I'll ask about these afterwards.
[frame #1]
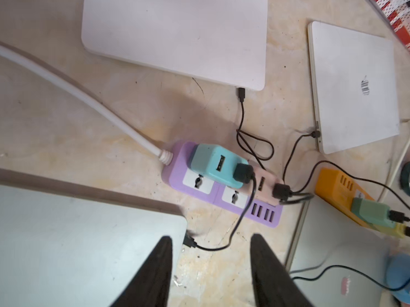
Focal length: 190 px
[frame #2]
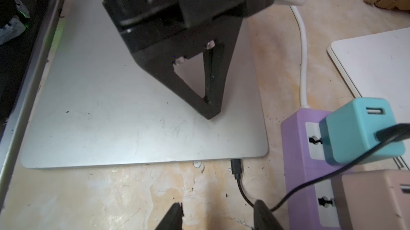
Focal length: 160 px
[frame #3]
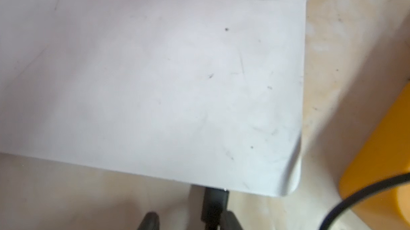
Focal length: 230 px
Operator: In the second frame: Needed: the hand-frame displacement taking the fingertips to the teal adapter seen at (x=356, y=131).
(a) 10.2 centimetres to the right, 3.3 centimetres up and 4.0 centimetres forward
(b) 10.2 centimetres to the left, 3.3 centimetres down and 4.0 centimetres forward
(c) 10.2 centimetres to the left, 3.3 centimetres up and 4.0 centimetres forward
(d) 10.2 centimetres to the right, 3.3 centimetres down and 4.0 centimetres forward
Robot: (a)
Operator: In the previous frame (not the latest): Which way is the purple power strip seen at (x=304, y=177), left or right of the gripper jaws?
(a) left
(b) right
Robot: (b)
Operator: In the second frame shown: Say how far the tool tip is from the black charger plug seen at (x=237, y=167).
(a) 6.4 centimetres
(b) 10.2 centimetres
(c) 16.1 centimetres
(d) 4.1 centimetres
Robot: (a)
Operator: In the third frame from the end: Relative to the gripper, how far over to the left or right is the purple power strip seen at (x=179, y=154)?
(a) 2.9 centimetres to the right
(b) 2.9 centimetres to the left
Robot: (b)
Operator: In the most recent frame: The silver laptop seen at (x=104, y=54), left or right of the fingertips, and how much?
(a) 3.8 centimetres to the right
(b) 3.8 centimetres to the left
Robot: (b)
